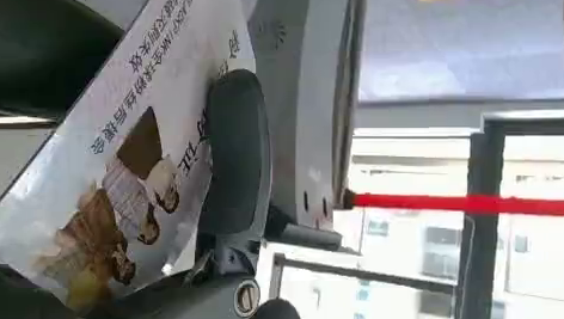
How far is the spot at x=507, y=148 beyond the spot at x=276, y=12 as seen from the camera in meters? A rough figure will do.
2.2 meters
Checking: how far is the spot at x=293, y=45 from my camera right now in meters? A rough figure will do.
1.3 meters
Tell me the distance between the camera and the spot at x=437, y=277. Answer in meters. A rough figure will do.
3.5 meters
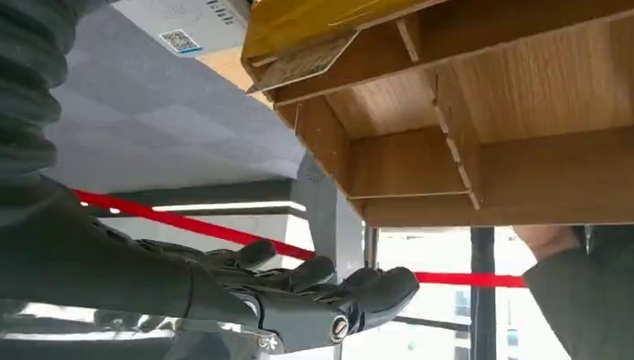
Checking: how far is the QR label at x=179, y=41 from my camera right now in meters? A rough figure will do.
0.3 meters
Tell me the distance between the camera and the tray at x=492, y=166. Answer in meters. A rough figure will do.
0.3 meters
